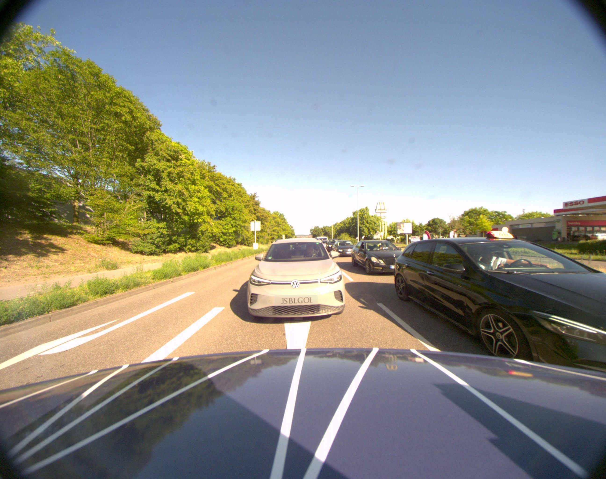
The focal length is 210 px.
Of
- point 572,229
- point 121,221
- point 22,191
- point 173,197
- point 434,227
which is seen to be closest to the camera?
point 22,191

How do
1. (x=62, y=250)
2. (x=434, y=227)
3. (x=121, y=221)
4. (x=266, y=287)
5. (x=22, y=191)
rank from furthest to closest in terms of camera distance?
1. (x=434, y=227)
2. (x=121, y=221)
3. (x=62, y=250)
4. (x=22, y=191)
5. (x=266, y=287)

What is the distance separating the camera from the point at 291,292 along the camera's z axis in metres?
3.56

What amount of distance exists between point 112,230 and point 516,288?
18.0 metres

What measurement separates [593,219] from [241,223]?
55.7 m

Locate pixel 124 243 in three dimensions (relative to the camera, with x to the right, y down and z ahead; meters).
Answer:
(-12.86, 0.10, 15.21)

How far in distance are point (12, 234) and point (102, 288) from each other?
9.54m

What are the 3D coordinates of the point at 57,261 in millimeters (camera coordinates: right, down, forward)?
(-11475, 892, 9885)

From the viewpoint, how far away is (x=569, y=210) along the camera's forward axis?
33.3 m

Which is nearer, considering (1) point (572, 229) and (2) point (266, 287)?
(2) point (266, 287)

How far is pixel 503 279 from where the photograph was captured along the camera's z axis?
11.9ft

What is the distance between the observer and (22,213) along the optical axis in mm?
10429

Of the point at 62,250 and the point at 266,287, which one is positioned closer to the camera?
the point at 266,287

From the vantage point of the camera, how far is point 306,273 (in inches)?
164

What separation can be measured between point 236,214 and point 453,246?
27526 mm

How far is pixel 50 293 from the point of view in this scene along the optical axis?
5.86m

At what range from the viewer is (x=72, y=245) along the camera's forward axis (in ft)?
38.4

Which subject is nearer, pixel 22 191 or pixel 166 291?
pixel 166 291

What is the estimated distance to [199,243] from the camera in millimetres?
20051

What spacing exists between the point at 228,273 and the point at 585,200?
42.2 m

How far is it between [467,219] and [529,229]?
24.6 meters

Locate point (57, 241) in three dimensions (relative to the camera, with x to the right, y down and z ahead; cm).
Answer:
(-1321, -1, 1140)

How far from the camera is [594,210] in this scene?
30340mm
